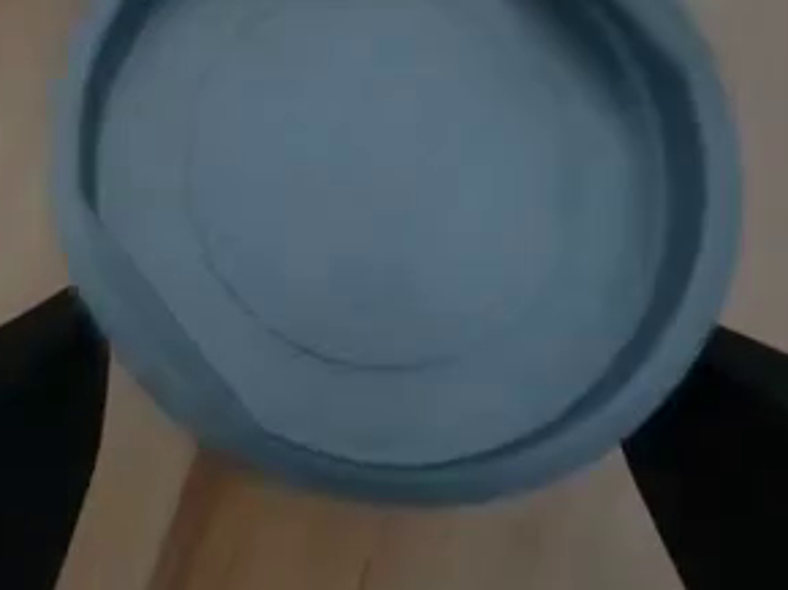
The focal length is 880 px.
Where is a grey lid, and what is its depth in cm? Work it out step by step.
Pixel: (398, 153)
Edges: (55, 175), (735, 175)
Size in the image = 735 - 55 = 680 px
Real size ≈ 6.2 cm
Depth = focal length × real size / size in the image = 880 × 6.2 / 680 = 8.0 cm
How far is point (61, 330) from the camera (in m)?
0.091
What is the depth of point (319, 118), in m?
0.088
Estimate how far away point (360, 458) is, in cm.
8.1
